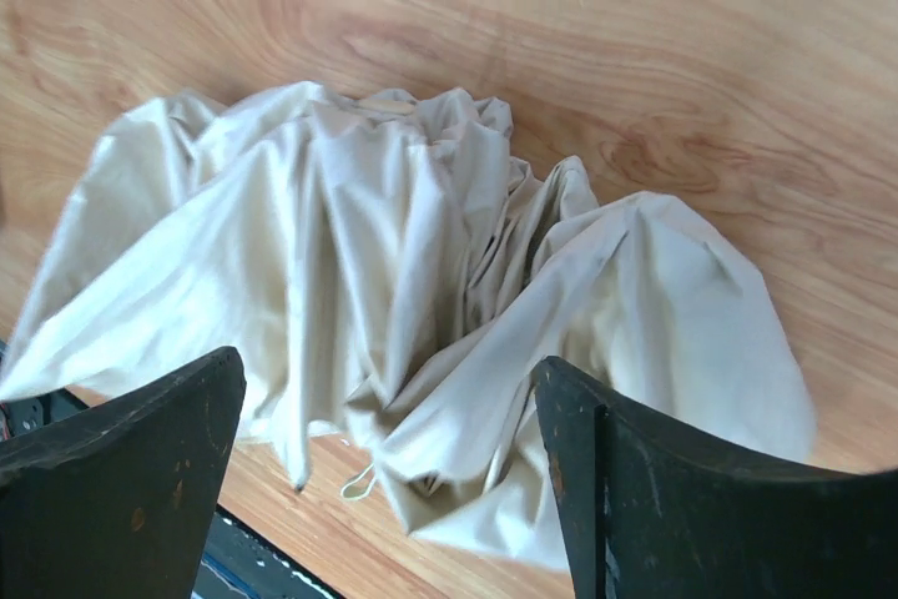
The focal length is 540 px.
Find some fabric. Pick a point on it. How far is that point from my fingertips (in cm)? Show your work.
Where the fingertips would meet: at (387, 361), depth ≈ 14.9 cm
Fabric: at (384, 250), depth ≈ 16.7 cm
Ahead = object depth − fingertip depth = 16.7 − 14.9 = 1.8 cm
Right of the fingertips ≈ -0.2 cm
Down from the fingertips ≈ -3.2 cm
Total distance = √(ahead² + right² + down²) = √(1.8² + (-0.2)² + (-3.2)²) = 3.7 cm
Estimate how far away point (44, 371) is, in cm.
19.2
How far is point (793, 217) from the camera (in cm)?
19.6
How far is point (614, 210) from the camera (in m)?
0.172
